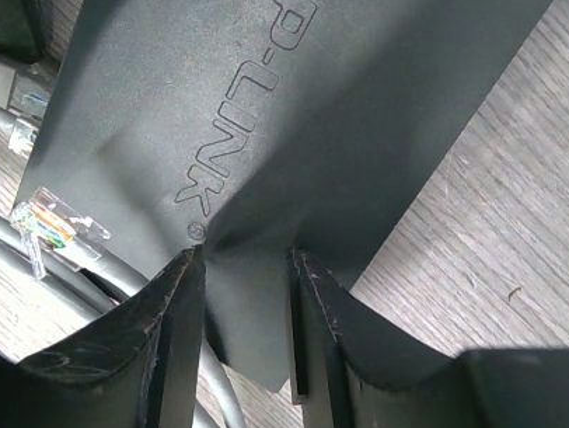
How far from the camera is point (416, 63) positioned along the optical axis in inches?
5.11

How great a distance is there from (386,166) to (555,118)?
0.171 feet

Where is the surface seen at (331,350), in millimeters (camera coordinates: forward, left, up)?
(83, -7, -20)

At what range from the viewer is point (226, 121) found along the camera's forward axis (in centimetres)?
14.2

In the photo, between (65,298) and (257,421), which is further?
(257,421)

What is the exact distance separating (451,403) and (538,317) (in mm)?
151

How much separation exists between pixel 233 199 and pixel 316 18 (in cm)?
5.2

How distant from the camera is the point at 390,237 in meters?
0.17

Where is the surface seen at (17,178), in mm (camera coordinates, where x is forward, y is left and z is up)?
(188, 94, 12)

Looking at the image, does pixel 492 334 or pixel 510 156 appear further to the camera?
pixel 492 334

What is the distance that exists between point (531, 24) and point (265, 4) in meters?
0.06

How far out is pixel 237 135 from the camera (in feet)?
0.47

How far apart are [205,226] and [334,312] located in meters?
0.07

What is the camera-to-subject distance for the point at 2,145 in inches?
7.25

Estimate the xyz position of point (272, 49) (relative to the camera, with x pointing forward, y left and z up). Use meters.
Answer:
(0.134, 0.003, 0.040)

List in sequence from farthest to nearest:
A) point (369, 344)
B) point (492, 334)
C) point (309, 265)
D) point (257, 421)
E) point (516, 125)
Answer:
point (257, 421)
point (492, 334)
point (516, 125)
point (309, 265)
point (369, 344)

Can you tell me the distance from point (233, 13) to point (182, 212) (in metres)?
0.06

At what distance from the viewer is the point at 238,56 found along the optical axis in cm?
13.6

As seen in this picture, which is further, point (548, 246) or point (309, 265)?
point (548, 246)

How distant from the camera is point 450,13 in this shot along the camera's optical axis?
12.4 centimetres

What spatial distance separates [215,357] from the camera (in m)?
0.17

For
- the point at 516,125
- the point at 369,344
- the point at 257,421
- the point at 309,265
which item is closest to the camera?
the point at 369,344

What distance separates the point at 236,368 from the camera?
0.17 meters
